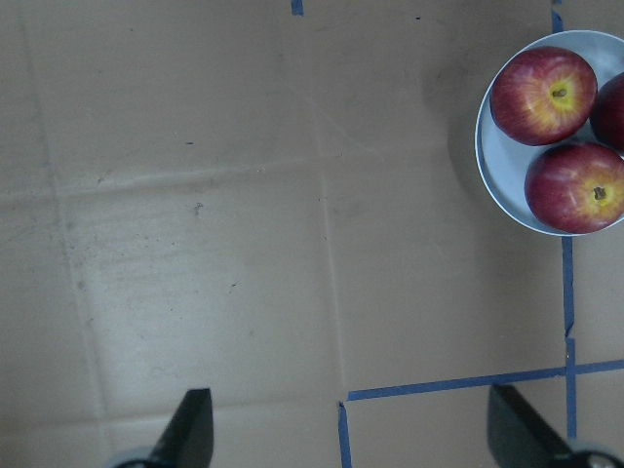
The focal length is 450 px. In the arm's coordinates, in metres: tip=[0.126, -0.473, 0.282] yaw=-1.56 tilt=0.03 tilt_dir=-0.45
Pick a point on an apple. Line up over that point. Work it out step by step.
Apple: at (542, 97)
Going straight down, the gripper lands at: (324, 274)
Gap right in the picture ≈ 0.171 m
Gap up in the picture ≈ 0.147 m
Picture right, in the arm's axes = (cos(yaw), sin(yaw)) = (cos(-1.56), sin(-1.56)) = (0.011, -1.000)
Picture up, in the arm's axes = (-sin(yaw), cos(yaw)) = (1.000, 0.011)
Move = gap right × picture right + gap up × picture up = 0.171 × (0.011, -1.000) + 0.147 × (1.000, 0.011) = (0.149, -0.169) m
New position = tip + move = (0.126, -0.473) + (0.149, -0.169) = (0.275, -0.642) m
Distance to move = √(0.149² + (-0.169)²) = 0.225 m
Lined up before the move (within 0.02 m)? 0.225 ≥ 0.02, so no
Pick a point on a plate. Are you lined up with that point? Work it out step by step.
Plate: at (503, 160)
Going straight down, the gripper lands at: (324, 274)
Gap right in the picture ≈ 0.168 m
Gap up in the picture ≈ 0.104 m
Picture right, in the arm's axes = (cos(yaw), sin(yaw)) = (cos(-1.56), sin(-1.56)) = (0.011, -1.000)
Picture up, in the arm's axes = (-sin(yaw), cos(yaw)) = (1.000, 0.011)
Move = gap right × picture right + gap up × picture up = 0.168 × (0.011, -1.000) + 0.104 × (1.000, 0.011) = (0.106, -0.167) m
New position = tip + move = (0.126, -0.473) + (0.106, -0.167) = (0.232, -0.640) m
Distance to move = √(0.106² + (-0.167)²) = 0.198 m
Lined up (within 0.02 m)? 0.198 ≥ 0.02, so no
